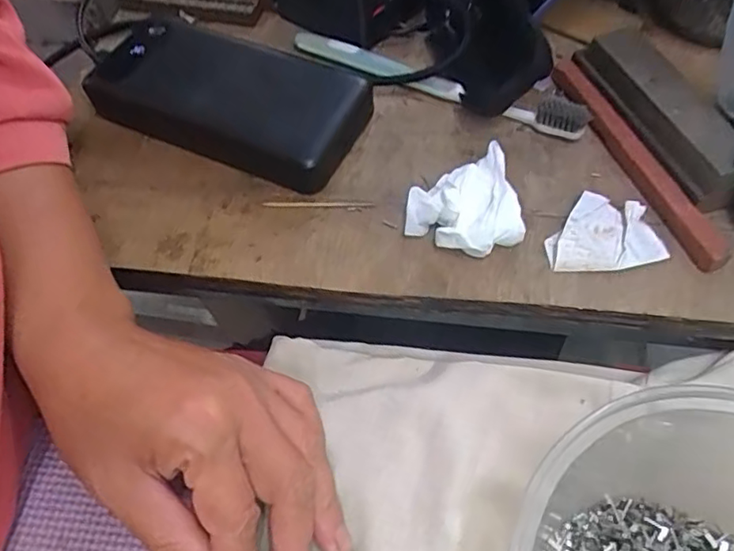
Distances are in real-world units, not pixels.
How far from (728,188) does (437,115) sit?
0.495ft

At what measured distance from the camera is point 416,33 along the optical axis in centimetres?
36.4

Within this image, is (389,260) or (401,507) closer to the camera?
(401,507)

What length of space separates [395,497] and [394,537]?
0.016 meters

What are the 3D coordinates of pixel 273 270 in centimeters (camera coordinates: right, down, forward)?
(-4.5, -0.2, 28.1)

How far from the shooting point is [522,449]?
0.251m

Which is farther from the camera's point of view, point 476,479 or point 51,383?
point 476,479

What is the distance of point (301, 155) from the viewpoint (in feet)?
0.960

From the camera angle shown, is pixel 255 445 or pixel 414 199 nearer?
pixel 255 445

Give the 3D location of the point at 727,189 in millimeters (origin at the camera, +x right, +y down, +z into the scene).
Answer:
(167, -40, 270)

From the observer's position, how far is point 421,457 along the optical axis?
25.4cm

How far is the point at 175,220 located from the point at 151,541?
0.510 feet

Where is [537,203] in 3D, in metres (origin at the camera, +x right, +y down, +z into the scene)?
(0.087, -0.036, 0.297)

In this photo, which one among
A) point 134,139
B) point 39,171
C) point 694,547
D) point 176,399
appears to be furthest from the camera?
point 134,139

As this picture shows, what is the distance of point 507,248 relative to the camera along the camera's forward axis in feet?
0.931

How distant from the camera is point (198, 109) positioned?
0.317 m

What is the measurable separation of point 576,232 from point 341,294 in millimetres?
116

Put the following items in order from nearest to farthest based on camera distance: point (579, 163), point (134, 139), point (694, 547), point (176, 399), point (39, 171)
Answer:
point (176, 399) < point (694, 547) < point (39, 171) < point (579, 163) < point (134, 139)

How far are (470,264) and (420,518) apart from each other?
0.116 metres

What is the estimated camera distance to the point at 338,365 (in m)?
0.286

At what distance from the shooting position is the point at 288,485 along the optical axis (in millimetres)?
218

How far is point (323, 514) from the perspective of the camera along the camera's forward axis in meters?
0.232

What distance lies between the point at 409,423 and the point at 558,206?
13.2 centimetres
